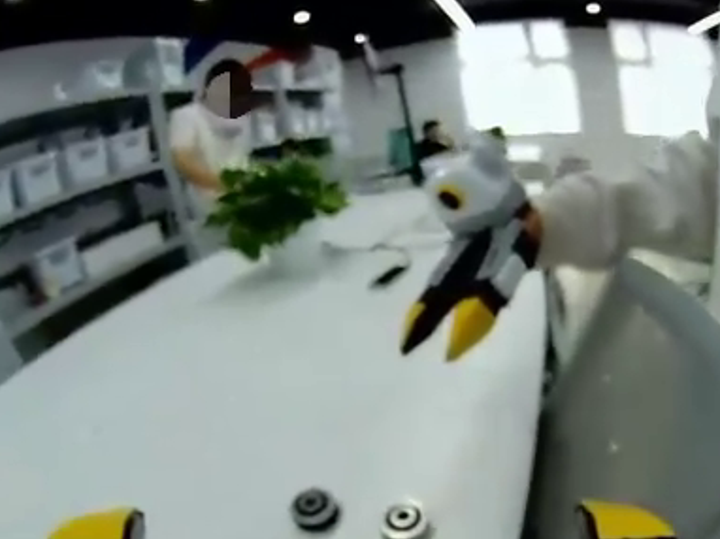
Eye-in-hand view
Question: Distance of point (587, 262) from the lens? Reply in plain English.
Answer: In camera coordinates, point (587, 262) has a depth of 35.0 cm.

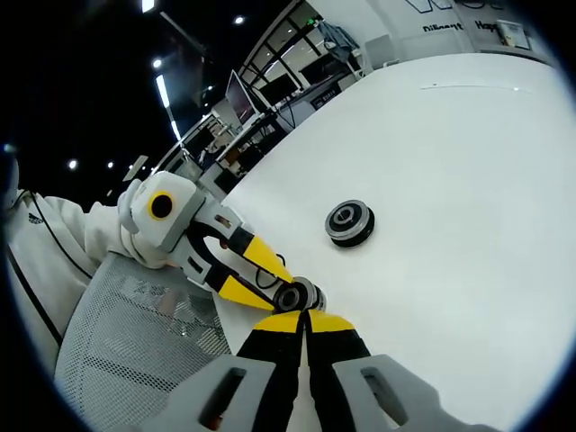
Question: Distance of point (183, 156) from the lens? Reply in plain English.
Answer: In camera coordinates, point (183, 156) has a depth of 480.8 cm.

